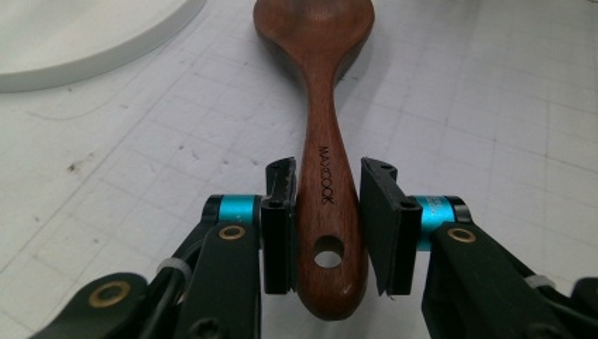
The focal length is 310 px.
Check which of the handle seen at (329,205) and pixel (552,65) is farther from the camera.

Pixel (552,65).

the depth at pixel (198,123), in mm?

About 162 millimetres.

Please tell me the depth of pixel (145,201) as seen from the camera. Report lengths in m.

About 0.139 metres.

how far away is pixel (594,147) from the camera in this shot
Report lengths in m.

About 0.151 metres.

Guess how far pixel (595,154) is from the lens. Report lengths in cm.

About 14.8 centimetres.

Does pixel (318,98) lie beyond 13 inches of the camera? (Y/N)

N.

